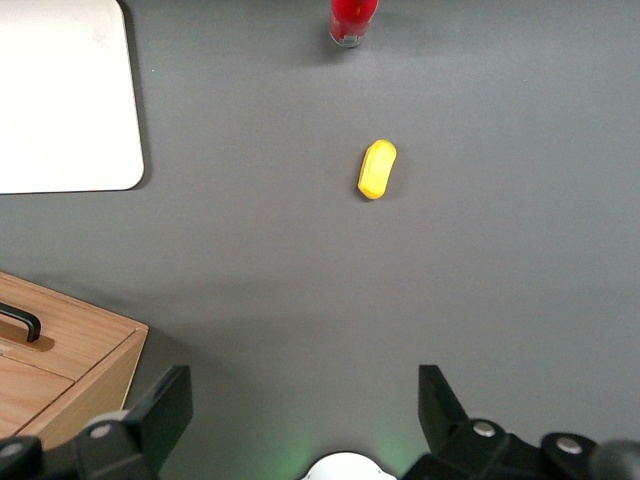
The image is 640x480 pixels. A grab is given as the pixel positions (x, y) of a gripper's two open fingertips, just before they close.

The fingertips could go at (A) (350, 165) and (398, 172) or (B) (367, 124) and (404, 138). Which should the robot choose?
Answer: A

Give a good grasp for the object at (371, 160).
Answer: [[355, 163], [392, 174]]

